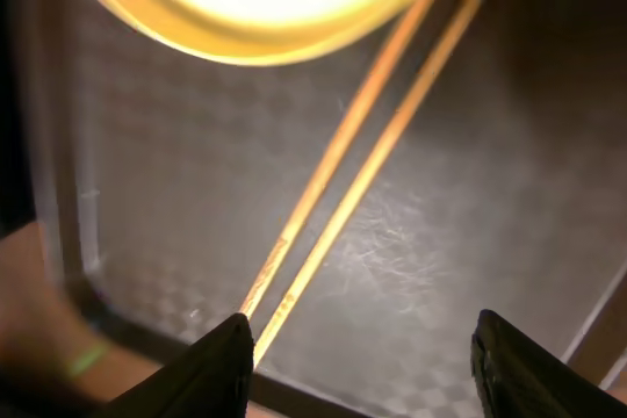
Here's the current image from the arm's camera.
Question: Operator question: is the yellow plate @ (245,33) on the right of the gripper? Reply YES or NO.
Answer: NO

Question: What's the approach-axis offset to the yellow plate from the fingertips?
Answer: 3.7 inches

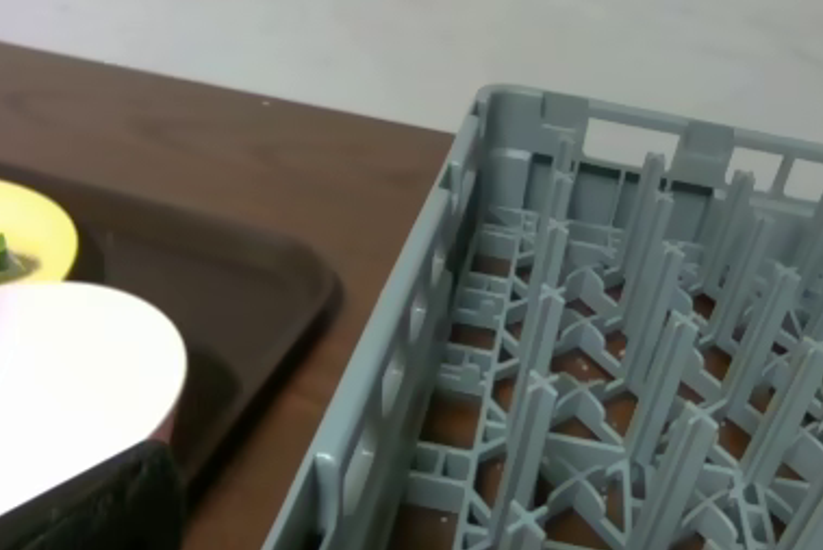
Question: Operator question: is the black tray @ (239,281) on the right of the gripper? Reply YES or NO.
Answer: NO

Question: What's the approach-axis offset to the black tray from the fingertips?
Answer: 10.8 inches

